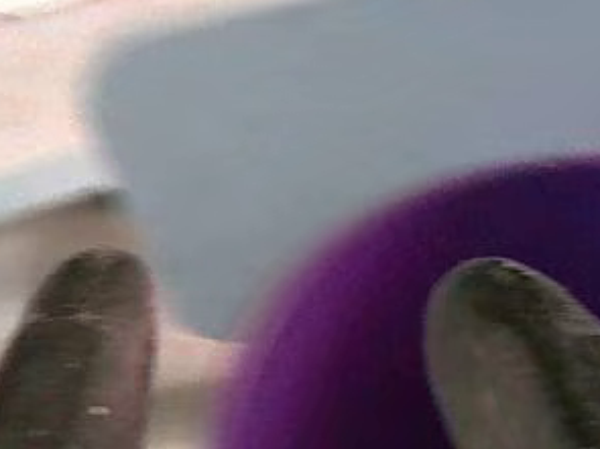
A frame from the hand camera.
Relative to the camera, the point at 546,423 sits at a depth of 8 cm.
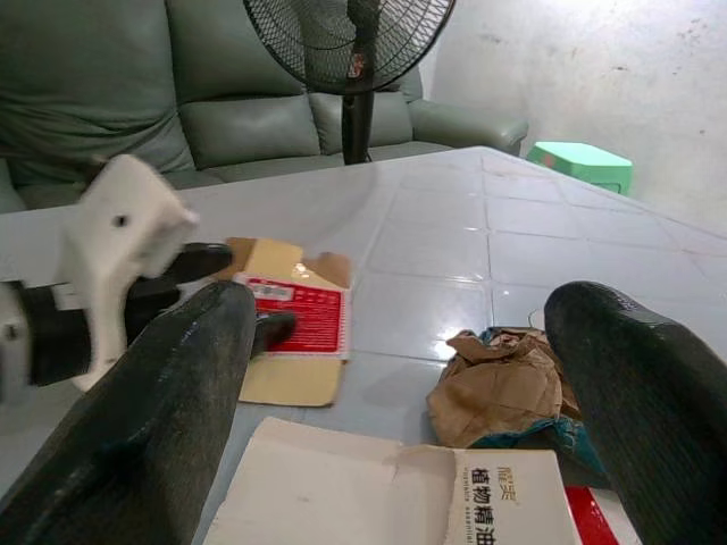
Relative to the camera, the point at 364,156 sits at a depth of 90 cm.
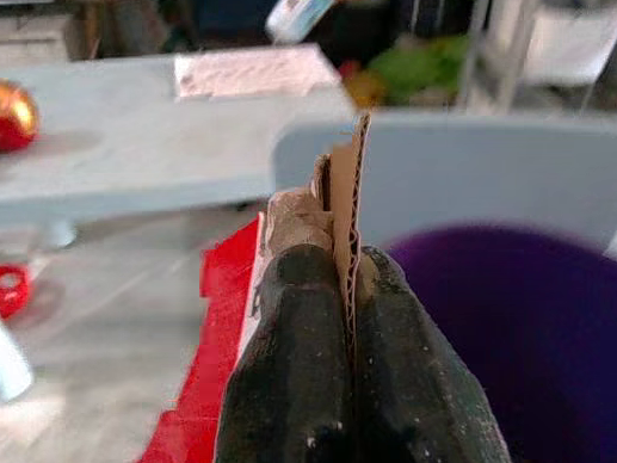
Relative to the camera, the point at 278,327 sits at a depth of 6 cm.
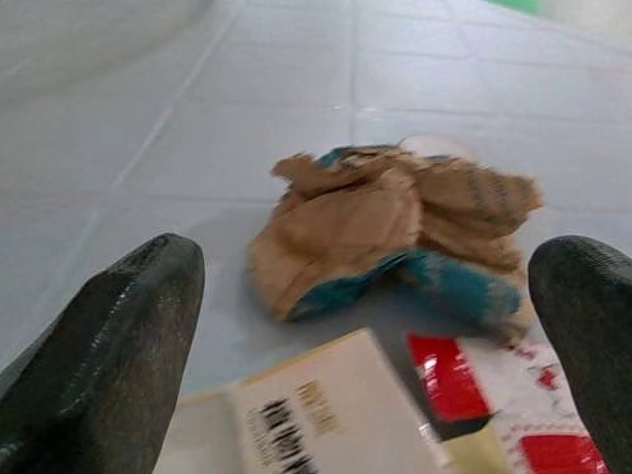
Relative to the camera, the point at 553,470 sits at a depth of 13 cm.
